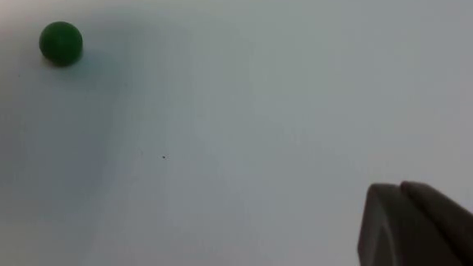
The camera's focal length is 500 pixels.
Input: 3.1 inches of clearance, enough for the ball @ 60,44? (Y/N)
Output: Y
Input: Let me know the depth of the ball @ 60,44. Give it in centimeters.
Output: 50.2
